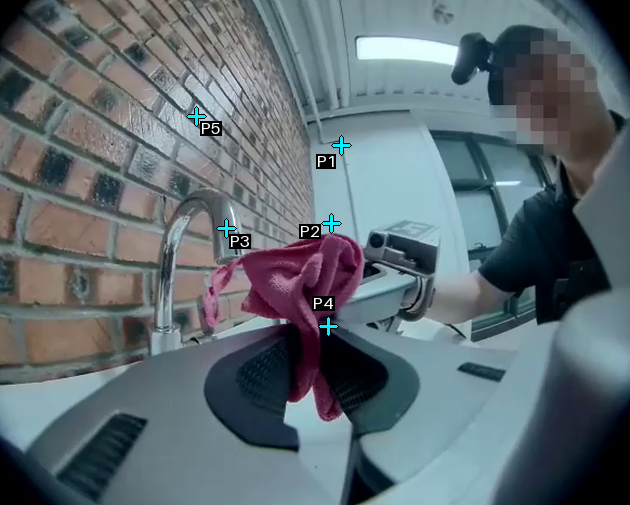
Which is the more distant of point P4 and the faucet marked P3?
The faucet marked P3
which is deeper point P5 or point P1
Point P1
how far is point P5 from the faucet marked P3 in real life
361 millimeters
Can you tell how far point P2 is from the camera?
1566 millimeters
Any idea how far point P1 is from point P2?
934 millimeters
